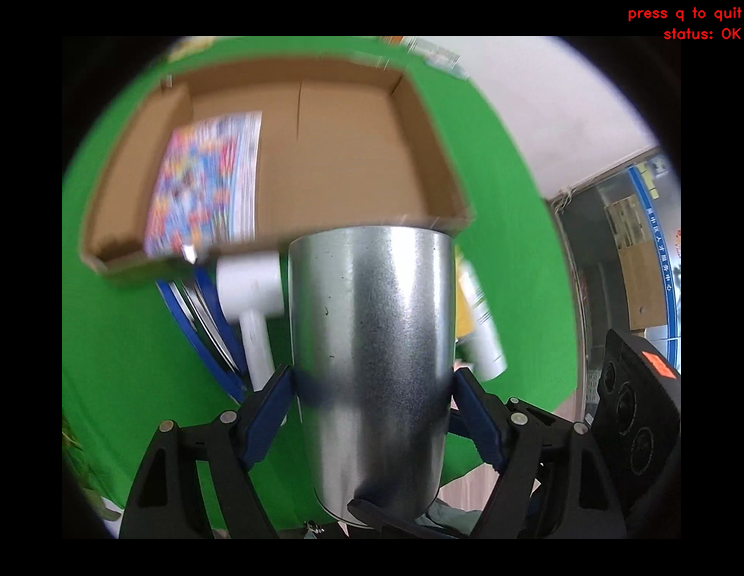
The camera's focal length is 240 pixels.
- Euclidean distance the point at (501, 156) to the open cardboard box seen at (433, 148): 30 centimeters.
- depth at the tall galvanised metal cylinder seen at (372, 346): 8 centimeters.
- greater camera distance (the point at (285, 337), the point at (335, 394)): The point at (285, 337).
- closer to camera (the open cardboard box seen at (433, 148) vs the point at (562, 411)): The open cardboard box seen at (433, 148).
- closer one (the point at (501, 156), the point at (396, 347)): The point at (396, 347).
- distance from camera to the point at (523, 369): 33 centimeters.
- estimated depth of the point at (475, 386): 9 centimeters.
